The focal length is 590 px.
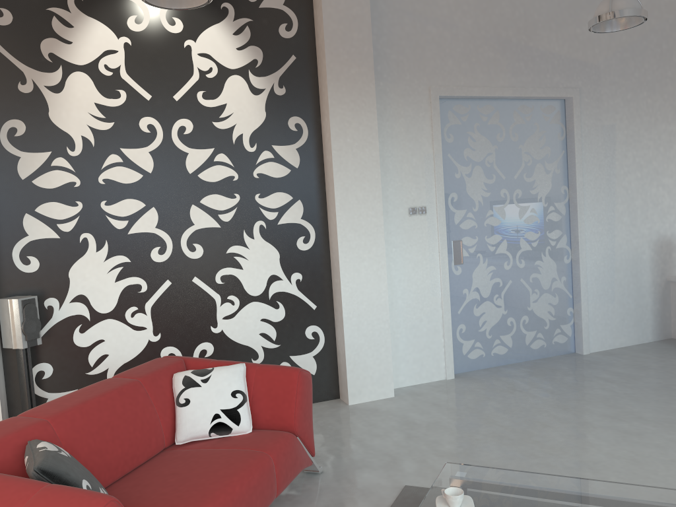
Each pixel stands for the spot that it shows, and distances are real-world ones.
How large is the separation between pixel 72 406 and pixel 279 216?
7.58 feet

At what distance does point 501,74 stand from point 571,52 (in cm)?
83

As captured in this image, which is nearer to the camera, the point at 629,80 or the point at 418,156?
the point at 418,156

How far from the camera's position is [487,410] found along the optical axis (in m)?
4.31

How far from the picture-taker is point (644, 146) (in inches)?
231

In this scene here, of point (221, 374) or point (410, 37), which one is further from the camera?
point (410, 37)

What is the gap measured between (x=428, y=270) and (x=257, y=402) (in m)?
2.33

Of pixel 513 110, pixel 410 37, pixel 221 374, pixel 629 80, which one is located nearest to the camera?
pixel 221 374

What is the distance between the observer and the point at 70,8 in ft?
13.2

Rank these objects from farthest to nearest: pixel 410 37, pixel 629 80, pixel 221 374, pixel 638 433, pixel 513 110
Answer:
pixel 629 80 → pixel 513 110 → pixel 410 37 → pixel 638 433 → pixel 221 374

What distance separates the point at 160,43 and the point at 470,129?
2714 millimetres

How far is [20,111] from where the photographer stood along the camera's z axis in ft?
13.0

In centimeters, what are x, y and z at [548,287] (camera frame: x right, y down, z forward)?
(203, 33, 564)

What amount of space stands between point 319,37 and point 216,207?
154 cm

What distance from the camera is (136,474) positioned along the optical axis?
108 inches

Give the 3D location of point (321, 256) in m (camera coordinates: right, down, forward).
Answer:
(-0.14, 0.02, 4.73)

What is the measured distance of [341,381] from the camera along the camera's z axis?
4.76 meters

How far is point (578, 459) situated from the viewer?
11.2 feet

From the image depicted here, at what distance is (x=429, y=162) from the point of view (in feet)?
16.5

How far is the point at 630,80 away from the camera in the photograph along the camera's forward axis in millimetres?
5777

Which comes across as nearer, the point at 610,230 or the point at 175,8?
the point at 175,8

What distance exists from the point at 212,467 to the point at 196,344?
183cm

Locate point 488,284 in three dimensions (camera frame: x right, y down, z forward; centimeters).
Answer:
(138, 28, 540)
